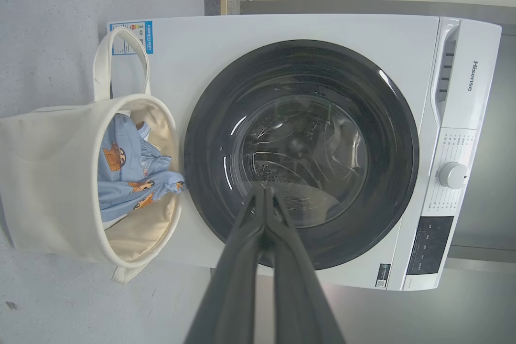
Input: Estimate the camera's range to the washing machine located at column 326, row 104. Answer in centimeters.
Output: 49.4 centimeters
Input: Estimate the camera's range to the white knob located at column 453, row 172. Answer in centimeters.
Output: 46.9 centimeters
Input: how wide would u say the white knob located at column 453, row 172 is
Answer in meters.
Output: 0.056 meters
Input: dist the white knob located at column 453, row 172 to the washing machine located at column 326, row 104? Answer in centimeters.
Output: 29.5 centimeters
